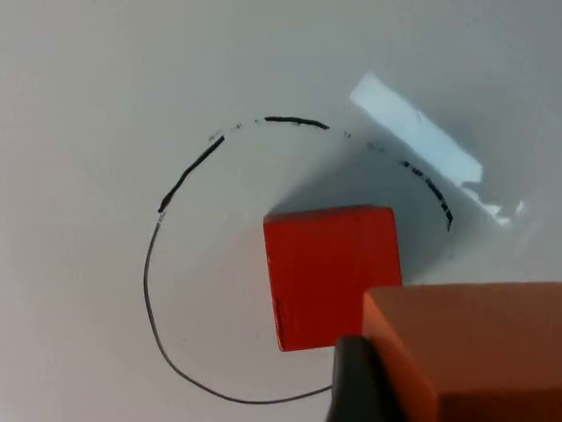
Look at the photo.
Along the optical axis, the surface at column 68, row 389 is offset behind the surface at column 299, row 254 by 56 mm.
The surface at column 111, row 59 and the surface at column 299, row 254 sit about 132 mm from each other.
The range from the camera to the surface at column 327, row 161 is 247 mm.
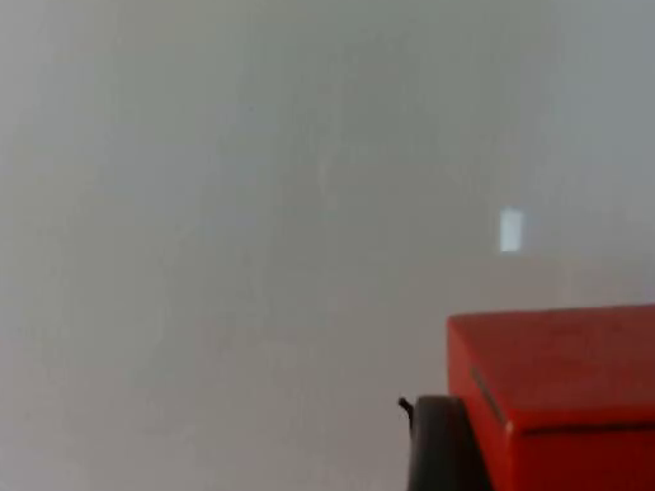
The surface at column 631, row 329 and the surface at column 644, row 179 sit about 56 mm from each other.
The range from the camera to the surface at column 651, row 114 is 157 mm.
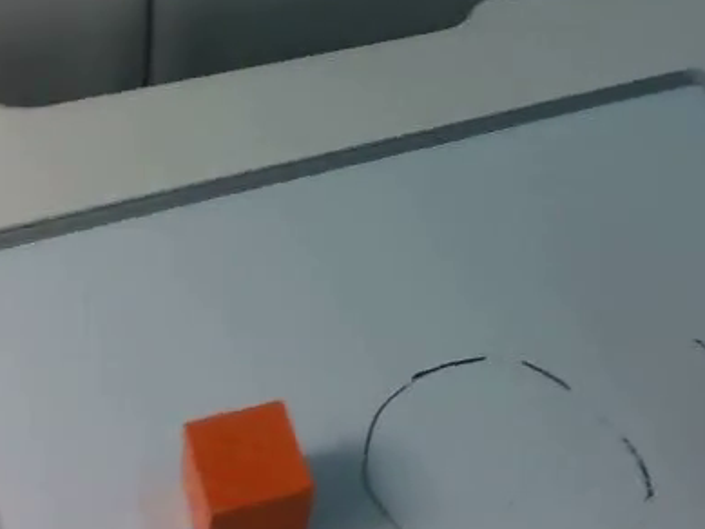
The surface at column 303, row 430 and the surface at column 48, row 26 sit about 370 mm from each other.
The range from the camera to the surface at column 678, row 484 is 577 mm.
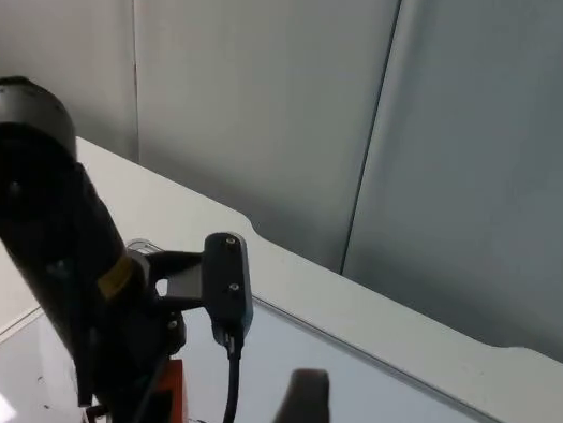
The surface at column 223, row 392 and the surface at column 114, row 131 sit about 552 mm from each other.
The range from the camera to the surface at column 327, row 304 is 797 mm.
